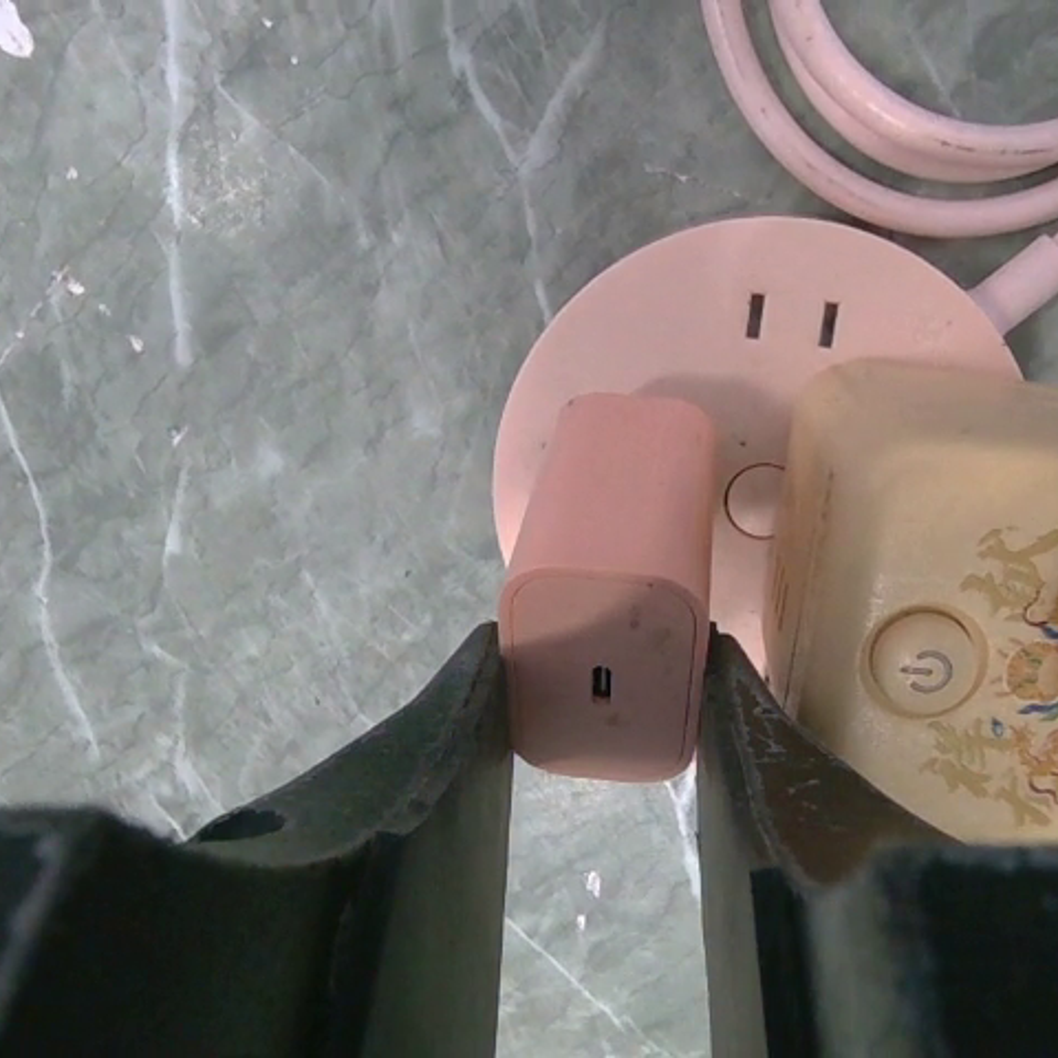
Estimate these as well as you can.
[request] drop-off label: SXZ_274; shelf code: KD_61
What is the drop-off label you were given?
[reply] SXZ_274
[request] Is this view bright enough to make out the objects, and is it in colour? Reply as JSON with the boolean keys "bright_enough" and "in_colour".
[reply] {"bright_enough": true, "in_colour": true}
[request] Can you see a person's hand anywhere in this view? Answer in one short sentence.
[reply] No, there is no person's hand in view.
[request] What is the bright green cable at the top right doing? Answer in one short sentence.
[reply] The cable at the top right is pink, not green, and it lies curved on the surface.
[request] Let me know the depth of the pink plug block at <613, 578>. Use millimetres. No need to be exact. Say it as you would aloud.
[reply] One hundred twenty-two millimetres.
